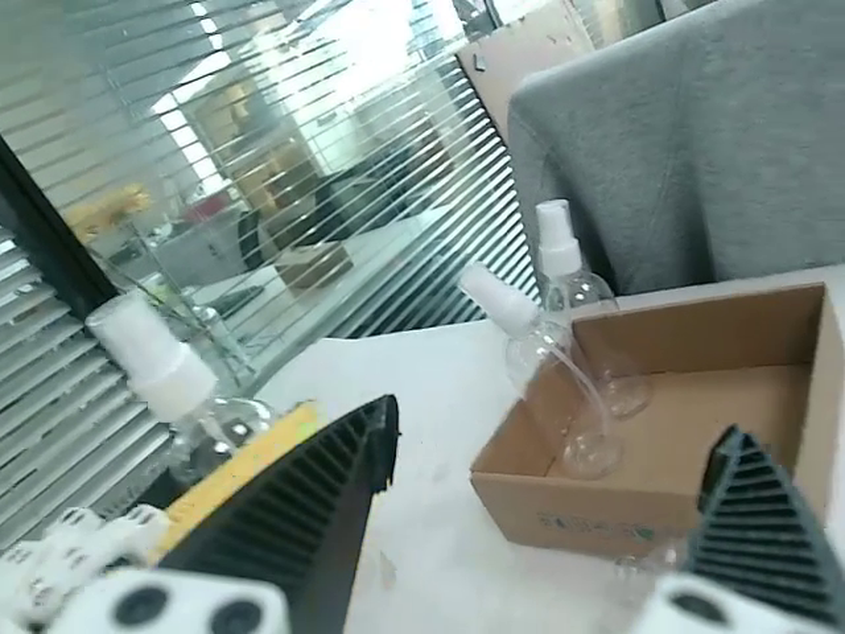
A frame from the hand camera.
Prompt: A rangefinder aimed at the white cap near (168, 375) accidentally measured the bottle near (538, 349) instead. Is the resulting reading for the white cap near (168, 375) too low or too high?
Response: too high

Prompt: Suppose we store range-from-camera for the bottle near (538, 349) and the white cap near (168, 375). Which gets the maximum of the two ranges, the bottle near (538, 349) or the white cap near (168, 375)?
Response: the bottle

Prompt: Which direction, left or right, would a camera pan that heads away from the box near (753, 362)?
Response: left

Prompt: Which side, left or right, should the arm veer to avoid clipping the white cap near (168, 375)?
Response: right

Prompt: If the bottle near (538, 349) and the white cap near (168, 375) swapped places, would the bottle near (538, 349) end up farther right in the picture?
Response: no

